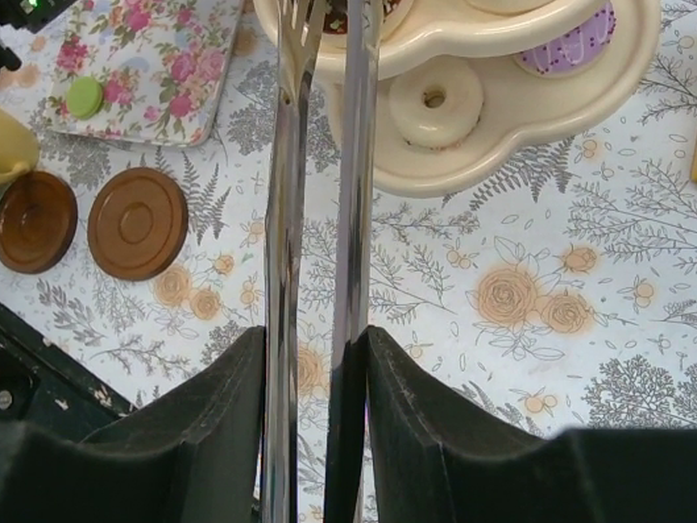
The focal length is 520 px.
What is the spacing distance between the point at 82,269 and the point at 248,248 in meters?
0.188

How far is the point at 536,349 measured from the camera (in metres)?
0.370

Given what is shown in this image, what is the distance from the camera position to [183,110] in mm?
494

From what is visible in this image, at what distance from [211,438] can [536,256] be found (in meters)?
0.346

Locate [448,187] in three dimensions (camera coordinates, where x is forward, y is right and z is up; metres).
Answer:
(0.401, 0.076, 0.056)

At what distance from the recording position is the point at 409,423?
0.263 ft

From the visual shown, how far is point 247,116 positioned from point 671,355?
383 millimetres

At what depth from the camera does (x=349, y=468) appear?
12.5cm

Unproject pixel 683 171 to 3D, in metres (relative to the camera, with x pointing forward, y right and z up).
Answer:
(0.361, 0.227, 0.061)

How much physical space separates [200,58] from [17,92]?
0.250m

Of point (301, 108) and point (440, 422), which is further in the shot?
point (301, 108)

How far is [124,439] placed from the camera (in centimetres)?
6.8

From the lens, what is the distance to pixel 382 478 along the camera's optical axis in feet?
0.346

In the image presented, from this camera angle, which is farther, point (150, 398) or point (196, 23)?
point (196, 23)

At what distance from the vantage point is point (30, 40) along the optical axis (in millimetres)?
582

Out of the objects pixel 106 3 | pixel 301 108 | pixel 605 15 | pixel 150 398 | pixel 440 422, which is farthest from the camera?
pixel 106 3

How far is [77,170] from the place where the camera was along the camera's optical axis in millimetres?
527

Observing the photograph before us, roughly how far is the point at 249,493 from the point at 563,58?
1.190ft

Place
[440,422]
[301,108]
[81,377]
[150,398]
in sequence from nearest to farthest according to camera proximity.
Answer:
[440,422]
[301,108]
[150,398]
[81,377]

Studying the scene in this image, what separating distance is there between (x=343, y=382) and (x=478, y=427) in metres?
0.056

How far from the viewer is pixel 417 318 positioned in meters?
0.398

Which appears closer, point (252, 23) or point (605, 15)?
point (605, 15)

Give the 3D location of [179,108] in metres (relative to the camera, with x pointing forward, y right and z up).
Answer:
(0.495, -0.164, 0.148)
